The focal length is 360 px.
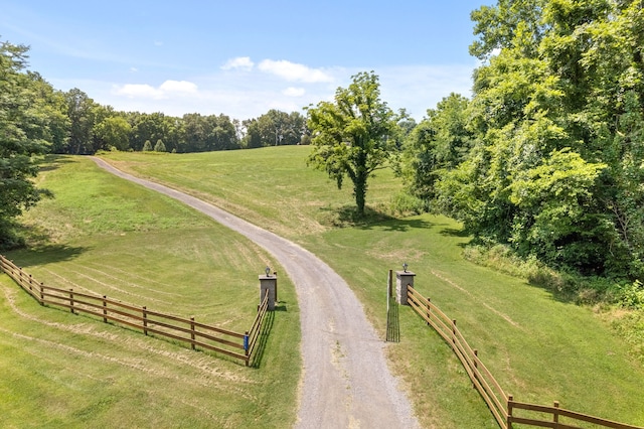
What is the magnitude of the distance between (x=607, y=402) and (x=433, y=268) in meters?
14.4

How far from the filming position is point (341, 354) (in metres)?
13.8

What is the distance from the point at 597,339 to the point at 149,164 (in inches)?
2884

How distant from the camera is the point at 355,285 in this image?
70.8ft

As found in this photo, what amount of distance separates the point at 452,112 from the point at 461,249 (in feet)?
50.2

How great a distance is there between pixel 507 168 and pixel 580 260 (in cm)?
707

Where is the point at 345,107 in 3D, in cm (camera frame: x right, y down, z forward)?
(280, -1270, 4256)

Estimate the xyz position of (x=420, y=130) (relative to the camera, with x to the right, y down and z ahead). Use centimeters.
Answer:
(1163, -996, 4256)

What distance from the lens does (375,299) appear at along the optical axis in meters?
19.4

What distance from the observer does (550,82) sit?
22141mm

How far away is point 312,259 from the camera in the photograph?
90.6 ft

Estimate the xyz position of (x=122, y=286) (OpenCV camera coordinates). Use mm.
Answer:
(-11360, 4092, 20422)

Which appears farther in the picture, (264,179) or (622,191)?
(264,179)

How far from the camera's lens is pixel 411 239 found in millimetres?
34688

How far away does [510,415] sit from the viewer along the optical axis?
9586mm

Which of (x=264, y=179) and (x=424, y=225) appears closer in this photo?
(x=424, y=225)

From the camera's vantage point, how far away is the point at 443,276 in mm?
23625

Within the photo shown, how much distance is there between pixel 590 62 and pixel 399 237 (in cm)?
1990

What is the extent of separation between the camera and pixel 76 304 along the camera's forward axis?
1750 centimetres

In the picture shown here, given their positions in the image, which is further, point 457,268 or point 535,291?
point 457,268

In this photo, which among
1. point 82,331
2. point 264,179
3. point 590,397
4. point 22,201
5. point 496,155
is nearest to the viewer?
point 590,397

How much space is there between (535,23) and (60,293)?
38.4 metres

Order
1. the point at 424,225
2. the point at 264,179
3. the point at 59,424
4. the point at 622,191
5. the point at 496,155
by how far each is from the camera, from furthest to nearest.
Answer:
the point at 264,179 → the point at 424,225 → the point at 496,155 → the point at 622,191 → the point at 59,424
